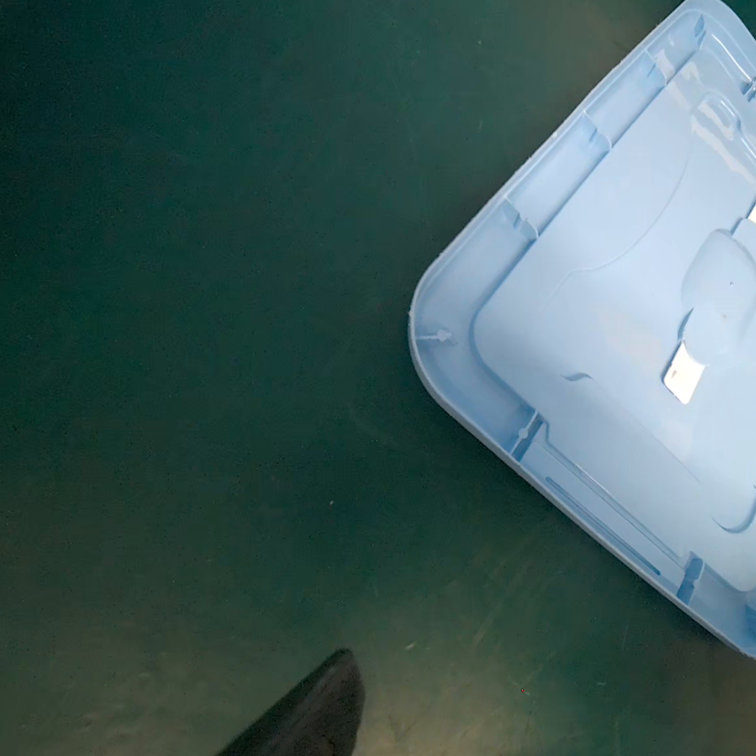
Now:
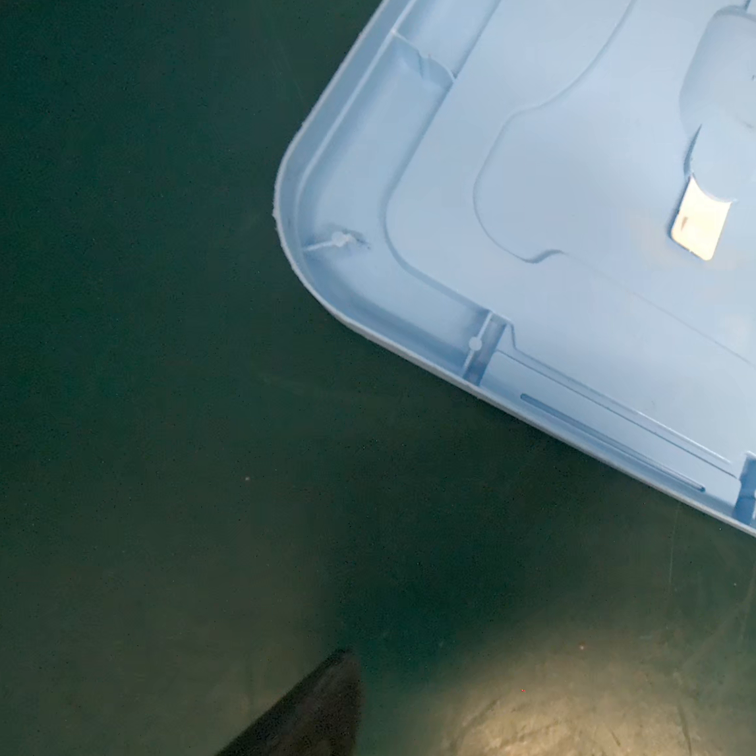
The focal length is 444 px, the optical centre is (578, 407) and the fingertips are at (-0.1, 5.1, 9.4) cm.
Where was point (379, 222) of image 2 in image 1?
[466, 327]
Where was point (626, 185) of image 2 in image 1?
[638, 339]
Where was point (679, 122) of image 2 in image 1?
[679, 303]
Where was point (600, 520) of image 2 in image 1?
[581, 584]
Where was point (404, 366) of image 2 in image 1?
[464, 438]
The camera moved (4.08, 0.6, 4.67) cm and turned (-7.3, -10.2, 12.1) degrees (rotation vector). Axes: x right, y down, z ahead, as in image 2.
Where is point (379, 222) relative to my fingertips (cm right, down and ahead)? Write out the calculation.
Match in image 1: (466, 327)
Lens distortion: small
Without the rotation = (466, 327) rotated by (7.3, 10.2, -12.1) degrees = (525, 288)
Disparity in x = 525 - 379 = 146 px
Pixels from centre = 525 - 578 = -53 px
Depth = (focal length × move right - pixels from centre × move ahead) / disparity = (444 × 4.08 - (-53) × 4.67) / 146 = (1811.52 - (-247.51)) / 146 = 2059.03 / 146 = 14.1 cm
Right of the camera ≈ -6.4 cm
Down from the camera ≈ -5.5 cm
From the fingertips = (right, down, depth) - fingertips = (-6.4, -5.5, 14.1) - (-0.1, 5.1, 9.4) = (-6.3, -10.6, 4.7) cm
Would the fingertips close on that exact spot? no
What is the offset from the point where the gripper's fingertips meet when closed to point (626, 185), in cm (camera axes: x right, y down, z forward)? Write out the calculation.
Match in image 1: (638, 339)
Lens distortion: small
Without the rotation = (638, 339) rotated by (7.3, 10.2, -12.1) degrees = (701, 255)
Disparity in x = 701 - 626 = 75 px
Pixels from centre = 701 - 578 = 123 px
Depth = (focal length × move right - pixels from centre × move ahead) / disparity = (444 × 4.08 - 123 × 4.67) / 75 = (1811.52 - 574.41) / 75 = 1237.11 / 75 = 16.5 cm
Right of the camera ≈ 1.8 cm
Down from the camera ≈ -7.7 cm
From the fingertips = (right, down, depth) - fingertips = (1.8, -7.7, 16.5) - (-0.1, 5.1, 9.4) = (1.9, -12.8, 7.1) cm
Would the fingertips close on that exact spot? no
